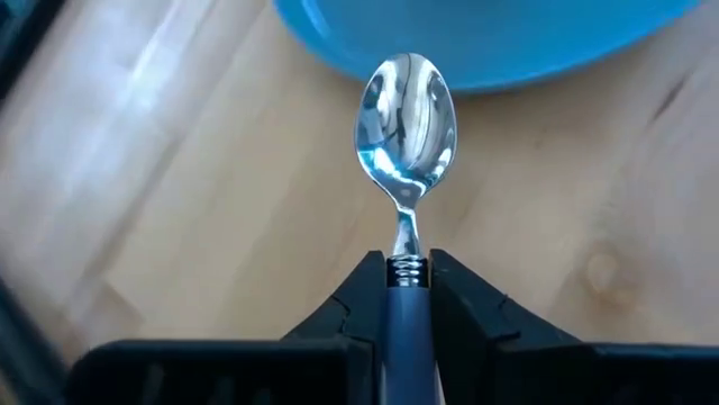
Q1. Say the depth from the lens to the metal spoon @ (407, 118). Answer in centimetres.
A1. 11.5 cm.

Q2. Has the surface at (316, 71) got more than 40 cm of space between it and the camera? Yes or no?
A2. No.

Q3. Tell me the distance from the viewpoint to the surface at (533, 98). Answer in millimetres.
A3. 172 mm.

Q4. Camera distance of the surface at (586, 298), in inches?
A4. 5.7 in.

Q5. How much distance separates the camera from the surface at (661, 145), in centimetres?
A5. 14.9 cm.

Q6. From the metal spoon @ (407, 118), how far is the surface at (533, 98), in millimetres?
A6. 91 mm.

